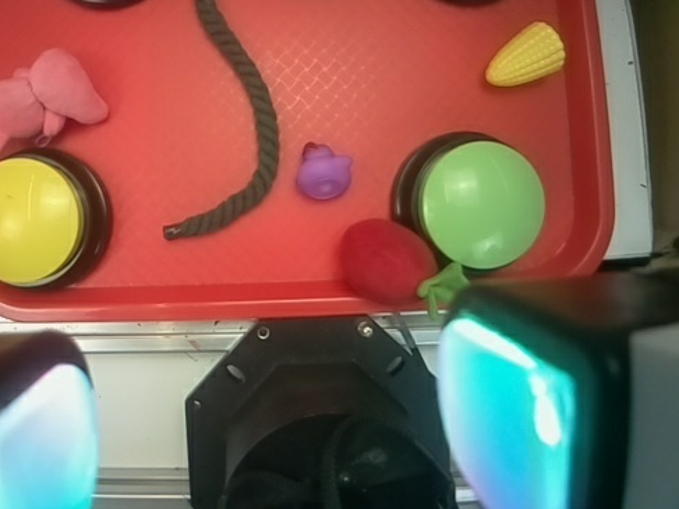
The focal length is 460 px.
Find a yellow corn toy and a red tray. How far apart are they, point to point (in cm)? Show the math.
Yellow corn toy: pixel (527, 56), depth ≈ 27.5 cm
Red tray: pixel (378, 78), depth ≈ 29.4 cm
Offset across the image ≈ 8.9 cm
Depth offset = 29.4 - 27.5 = 1.9 cm
Total distance = √(offset across the image² + depth offset²) = √(8.9² + 1.9²) = 9.1 cm
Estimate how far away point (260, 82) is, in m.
0.29
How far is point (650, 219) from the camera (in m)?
0.30
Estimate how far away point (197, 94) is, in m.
0.30
